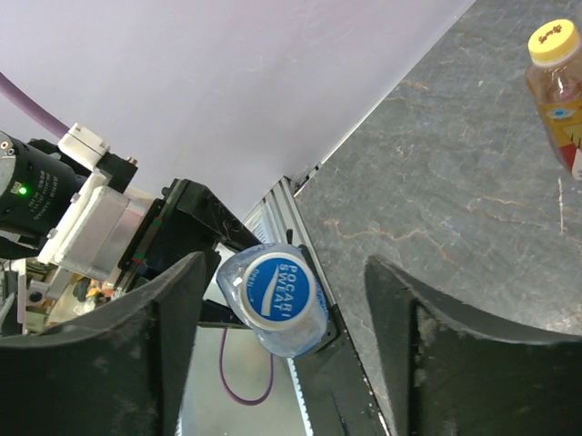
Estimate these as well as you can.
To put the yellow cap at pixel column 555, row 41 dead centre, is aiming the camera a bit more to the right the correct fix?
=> Yes.
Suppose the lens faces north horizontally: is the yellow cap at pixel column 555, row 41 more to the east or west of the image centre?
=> East.
